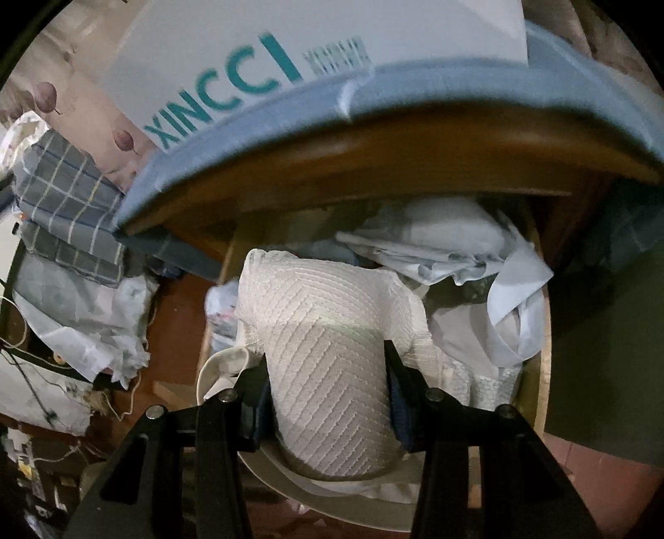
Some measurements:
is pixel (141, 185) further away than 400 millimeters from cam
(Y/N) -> N.
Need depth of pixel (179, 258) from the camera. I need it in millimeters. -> Its depth is about 321 millimeters.
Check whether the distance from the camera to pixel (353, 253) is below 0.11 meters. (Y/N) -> N.
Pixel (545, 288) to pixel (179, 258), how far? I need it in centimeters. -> About 43.0 centimeters.
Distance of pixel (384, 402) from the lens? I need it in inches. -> 3.4 inches from the camera.
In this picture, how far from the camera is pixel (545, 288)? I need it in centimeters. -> Roughly 15.6 centimeters.
